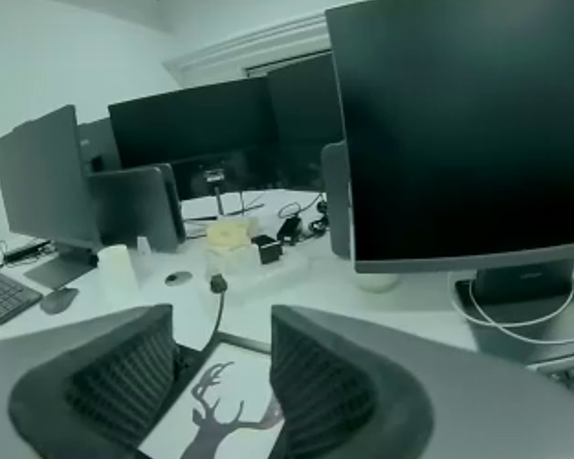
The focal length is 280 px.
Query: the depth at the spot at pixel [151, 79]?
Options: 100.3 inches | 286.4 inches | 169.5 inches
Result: 100.3 inches
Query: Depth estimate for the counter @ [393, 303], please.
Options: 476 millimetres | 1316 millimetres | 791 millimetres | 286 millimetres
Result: 476 millimetres
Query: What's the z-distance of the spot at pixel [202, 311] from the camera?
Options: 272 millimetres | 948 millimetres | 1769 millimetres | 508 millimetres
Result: 508 millimetres
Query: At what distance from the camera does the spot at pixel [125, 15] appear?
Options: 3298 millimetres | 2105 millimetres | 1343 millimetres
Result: 2105 millimetres
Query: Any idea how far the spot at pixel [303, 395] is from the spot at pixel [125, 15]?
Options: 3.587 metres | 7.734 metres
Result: 3.587 metres
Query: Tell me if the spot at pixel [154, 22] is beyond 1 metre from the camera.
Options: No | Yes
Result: Yes
